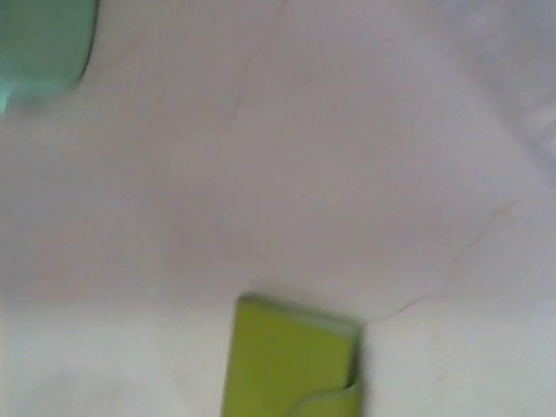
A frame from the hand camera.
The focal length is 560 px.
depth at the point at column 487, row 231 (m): 0.236
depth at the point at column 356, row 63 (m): 0.283
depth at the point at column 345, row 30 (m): 0.288
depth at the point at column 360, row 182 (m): 0.276
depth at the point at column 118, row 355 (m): 0.396
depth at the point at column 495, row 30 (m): 0.239
